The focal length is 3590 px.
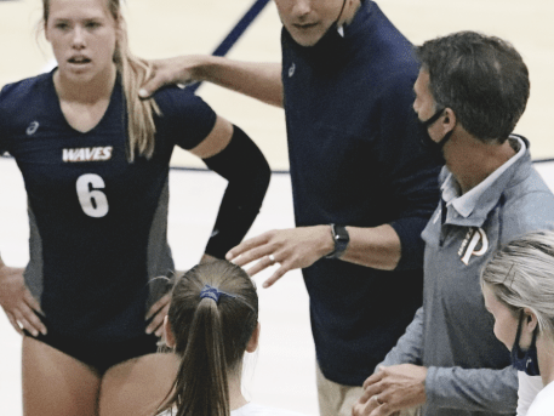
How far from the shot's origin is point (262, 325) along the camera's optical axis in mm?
15701

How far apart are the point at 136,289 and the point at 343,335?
66 centimetres

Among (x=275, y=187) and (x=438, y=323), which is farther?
(x=275, y=187)

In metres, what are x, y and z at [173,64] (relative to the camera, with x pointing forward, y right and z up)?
(11.40, -0.33, 0.45)

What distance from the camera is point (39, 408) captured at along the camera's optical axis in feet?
37.3

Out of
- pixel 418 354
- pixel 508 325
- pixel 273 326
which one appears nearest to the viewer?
pixel 508 325

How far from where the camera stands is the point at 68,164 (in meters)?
11.1

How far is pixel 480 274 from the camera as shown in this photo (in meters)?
9.40

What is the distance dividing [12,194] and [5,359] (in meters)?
2.93

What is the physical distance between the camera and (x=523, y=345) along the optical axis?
8.45 m

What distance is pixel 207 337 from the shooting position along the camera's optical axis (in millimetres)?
7883

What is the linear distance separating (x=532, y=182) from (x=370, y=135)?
1253mm

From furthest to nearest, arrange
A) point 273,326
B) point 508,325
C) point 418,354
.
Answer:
1. point 273,326
2. point 418,354
3. point 508,325

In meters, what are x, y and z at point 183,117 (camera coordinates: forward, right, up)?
(11.33, -0.29, 0.29)

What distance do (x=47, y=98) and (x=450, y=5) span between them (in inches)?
435

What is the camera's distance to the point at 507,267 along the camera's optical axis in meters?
8.42

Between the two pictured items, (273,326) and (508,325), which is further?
(273,326)

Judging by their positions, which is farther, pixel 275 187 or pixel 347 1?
pixel 275 187

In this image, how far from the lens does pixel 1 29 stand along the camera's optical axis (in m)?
21.8

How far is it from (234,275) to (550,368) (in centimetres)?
79

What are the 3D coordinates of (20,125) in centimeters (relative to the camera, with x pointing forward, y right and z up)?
(1128, -81, 26)

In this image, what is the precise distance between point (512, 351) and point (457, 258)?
113 centimetres

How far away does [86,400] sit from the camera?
37.2 feet
